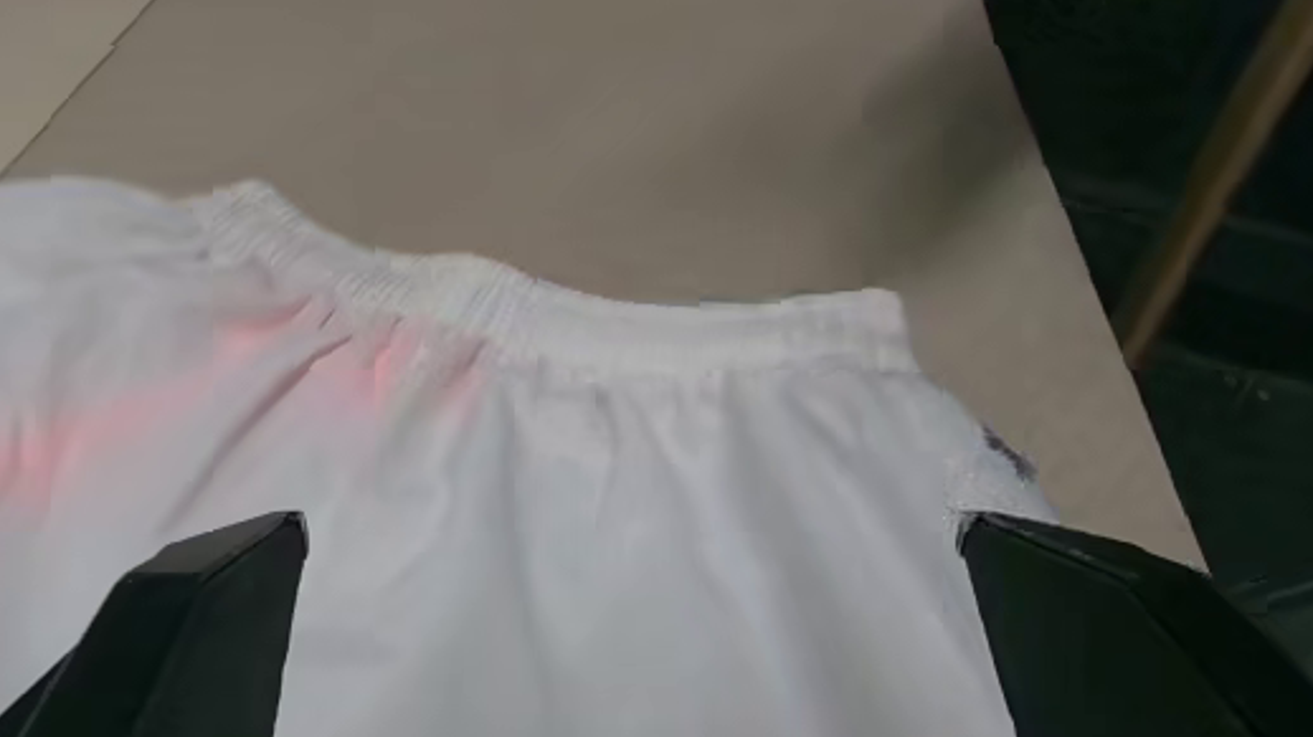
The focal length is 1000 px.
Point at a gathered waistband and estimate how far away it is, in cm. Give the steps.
Pixel: (528, 315)
Edge pixels: (208, 239), (913, 359)
Apparent span = √((913 - 208)² + (359 - 239)²) = 715 px
Physical span ≈ 20.7 cm
Distance = focal length × physical span / apparent span = 1000 × 20.7 / 715 = 29.0 cm
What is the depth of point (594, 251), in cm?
32.3
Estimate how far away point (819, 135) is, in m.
0.37
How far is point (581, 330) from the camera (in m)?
0.28
